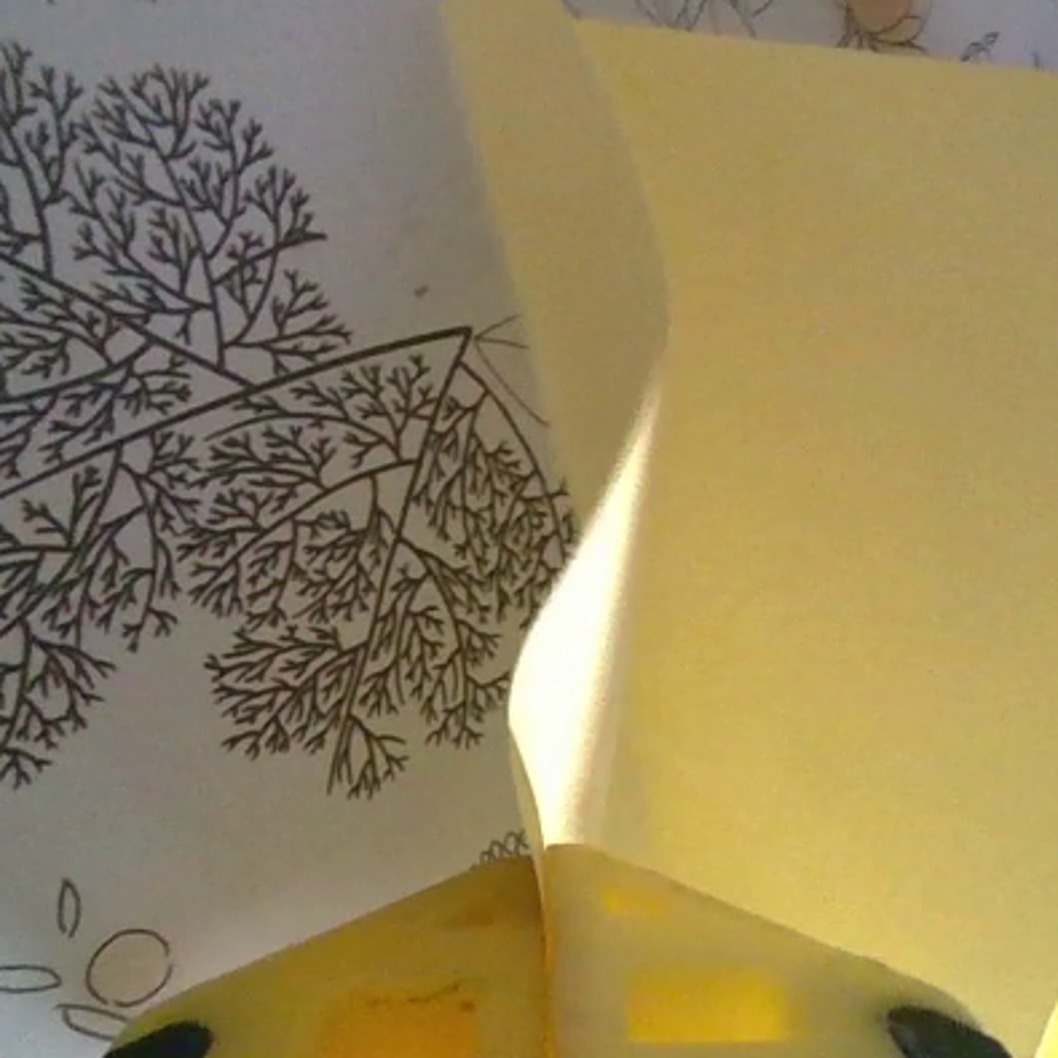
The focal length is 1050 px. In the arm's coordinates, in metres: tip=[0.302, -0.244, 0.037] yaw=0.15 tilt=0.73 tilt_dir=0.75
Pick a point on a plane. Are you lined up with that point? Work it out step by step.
Plane: at (949, 464)
Where the gripper would land if lowered vertically: (433, 835)
Gap right in the image: about 0.059 m
Gap up in the image: about 0.038 m
Image right, in the arm's axes = (cos(yaw), sin(yaw)) = (cos(0.15), sin(0.15)) = (0.989, 0.149)
Image up, in the arm's axes = (-sin(yaw), cos(yaw)) = (-0.149, 0.989)
Move = gap right * image right + gap up * image up = 0.059 * (0.989, 0.149) + 0.038 * (-0.149, 0.989) = (0.053, 0.046) m
Goal = tip + move = (0.302, -0.244) + (0.053, 0.046) = (0.355, -0.198) m
Length of the move = sqrt(0.053^2 + 0.046^2) = 0.070 m
Lined up (within 0.02 m)? 0.070 >= 0.02, so no
